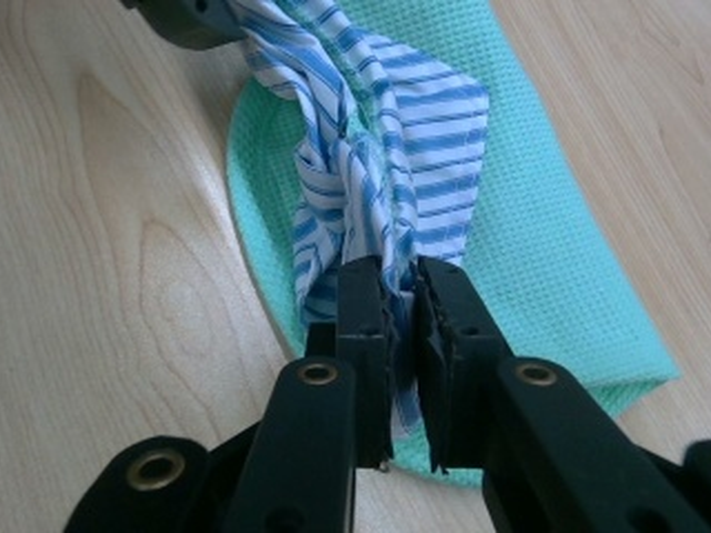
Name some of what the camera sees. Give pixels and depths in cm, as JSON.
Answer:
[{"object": "green cloth", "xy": [538, 223], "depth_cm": 16.2}, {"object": "striped cloth", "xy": [363, 167], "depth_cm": 10.1}]

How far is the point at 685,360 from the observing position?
0.601 feet

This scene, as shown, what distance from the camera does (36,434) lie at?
119mm

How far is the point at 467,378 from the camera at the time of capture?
0.237 feet

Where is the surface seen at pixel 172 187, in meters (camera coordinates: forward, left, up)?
(0.151, 0.057, 0.025)

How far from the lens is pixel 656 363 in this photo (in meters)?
0.150

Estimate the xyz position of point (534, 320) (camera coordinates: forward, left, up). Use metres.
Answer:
(0.156, -0.058, -0.018)

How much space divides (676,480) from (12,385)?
141 millimetres

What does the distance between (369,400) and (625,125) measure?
0.210m

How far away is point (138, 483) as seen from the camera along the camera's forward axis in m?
0.054

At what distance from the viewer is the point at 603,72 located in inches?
9.06

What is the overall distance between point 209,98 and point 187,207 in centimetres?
4.3

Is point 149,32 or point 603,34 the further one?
point 603,34

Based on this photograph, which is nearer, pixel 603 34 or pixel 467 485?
pixel 467 485

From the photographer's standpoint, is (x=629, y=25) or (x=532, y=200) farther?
(x=629, y=25)

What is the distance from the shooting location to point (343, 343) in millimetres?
72

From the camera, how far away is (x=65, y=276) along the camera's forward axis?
13.3 centimetres
